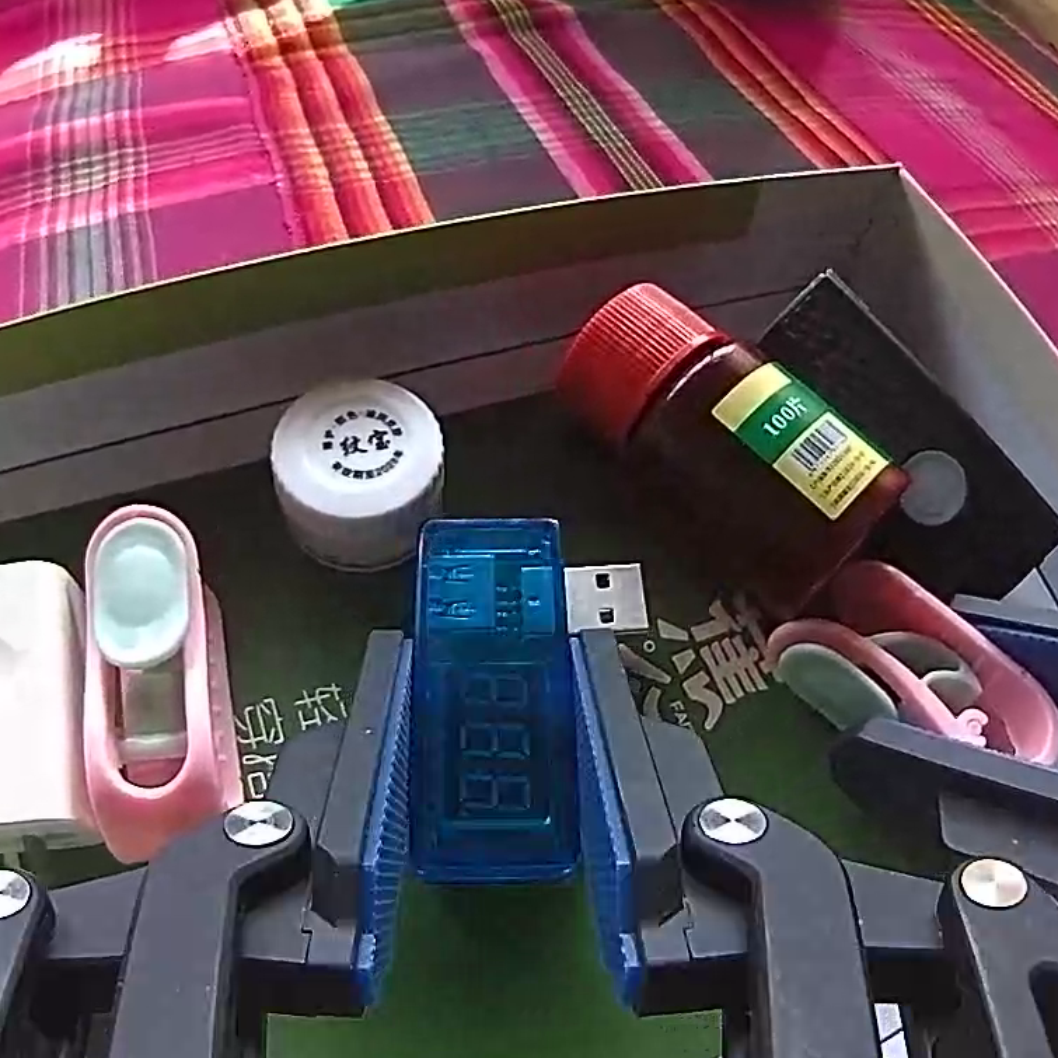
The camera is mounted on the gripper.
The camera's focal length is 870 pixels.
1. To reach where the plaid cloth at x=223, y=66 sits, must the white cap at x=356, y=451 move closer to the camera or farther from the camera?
farther
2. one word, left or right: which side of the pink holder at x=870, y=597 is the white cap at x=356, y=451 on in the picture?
left
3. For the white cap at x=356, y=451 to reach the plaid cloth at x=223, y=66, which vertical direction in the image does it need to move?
up
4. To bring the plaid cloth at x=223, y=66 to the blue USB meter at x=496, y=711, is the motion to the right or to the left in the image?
right
